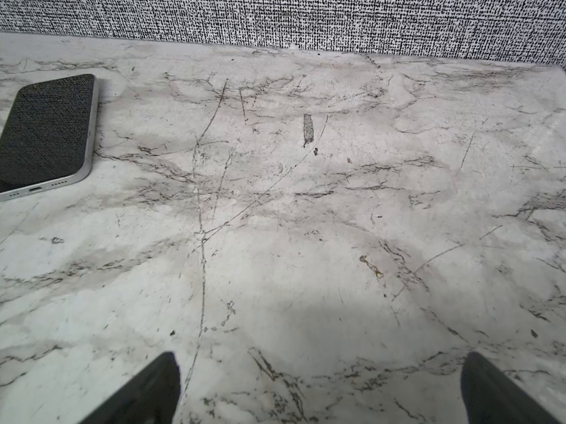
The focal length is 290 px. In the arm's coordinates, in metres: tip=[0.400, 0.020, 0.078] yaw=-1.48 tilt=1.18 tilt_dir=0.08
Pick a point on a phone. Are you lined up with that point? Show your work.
Phone: pixel (42, 158)
Going straight down, the gripper lands at: (317, 406)
Gap right in the picture ≈ -0.224 m
Gap up in the picture ≈ 0.161 m
Picture right, in the arm's axes = (cos(yaw), sin(yaw)) = (cos(-1.48), sin(-1.48)) = (0.091, -0.996)
Picture up, in the arm's axes = (-sin(yaw), cos(yaw)) = (0.996, 0.091)
Move = gap right × picture right + gap up × picture up = -0.224 × (0.091, -0.996) + 0.161 × (0.996, 0.091) = (0.140, 0.238) m
Goal = tip + move = (0.400, 0.020) + (0.140, 0.238) = (0.540, 0.258) m
Length of the move = √(0.140² + 0.238²) = 0.276 m
Lined up (within 0.02 m)? 0.276 ≥ 0.02, so no
